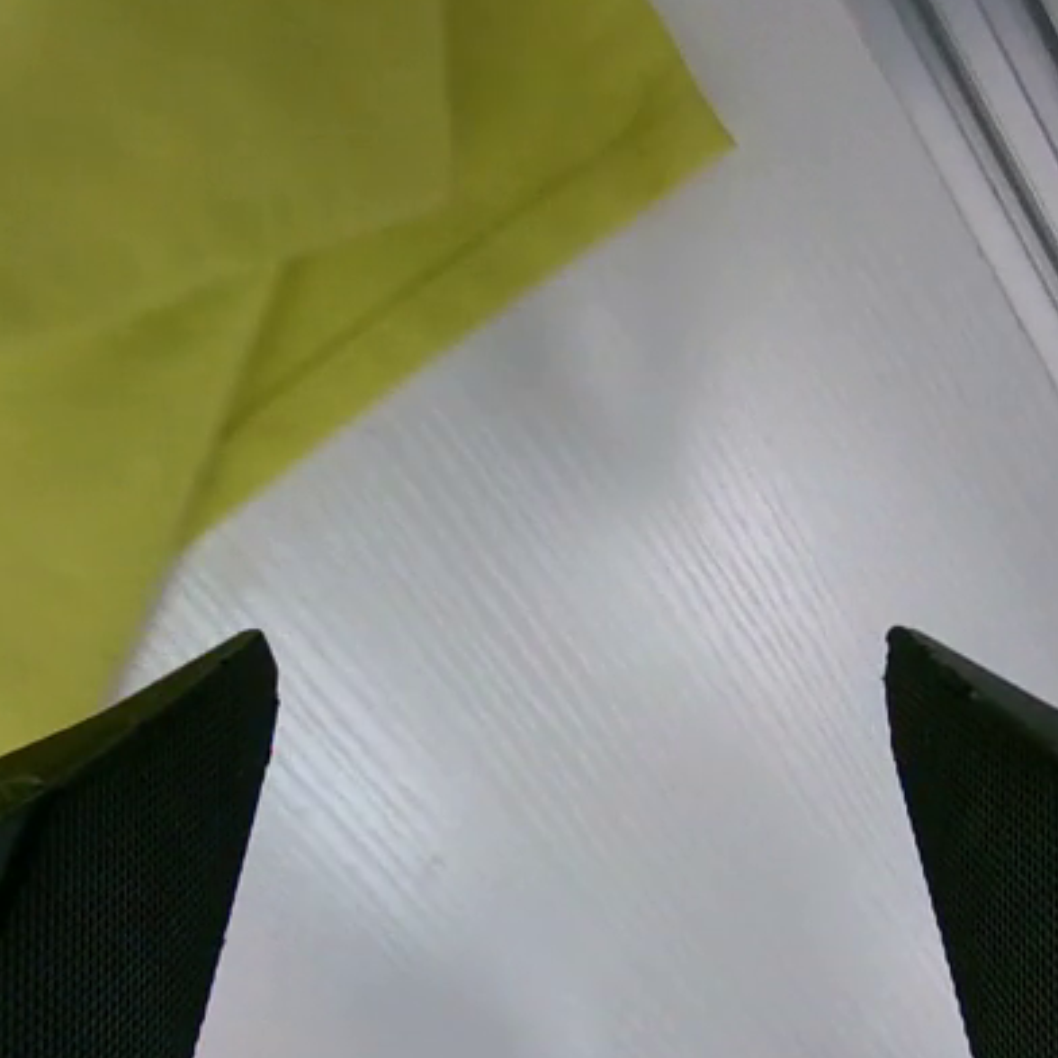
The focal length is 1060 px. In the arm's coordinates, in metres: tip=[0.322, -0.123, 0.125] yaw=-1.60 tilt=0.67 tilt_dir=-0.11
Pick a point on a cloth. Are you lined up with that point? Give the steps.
Cloth: at (141, 152)
Where the gripper would land if it went straight down: (552, 502)
Gap right in the picture ≈ -0.086 m
Gap up in the picture ≈ 0.080 m
Picture right, in the arm's axes = (cos(yaw), sin(yaw)) = (cos(-1.60), sin(-1.60)) = (-0.029, -1.000)
Picture up, in the arm's axes = (-sin(yaw), cos(yaw)) = (1.000, -0.029)
Move = gap right × picture right + gap up × picture up = -0.086 × (-0.029, -1.000) + 0.080 × (1.000, -0.029) = (0.082, 0.084) m
Goal = tip + move = (0.322, -0.123) + (0.082, 0.084) = (0.404, -0.039) m
Length of the move = √(0.082² + 0.084²) = 0.117 m
Lined up (within 0.02 m)? 0.117 ≥ 0.02, so no
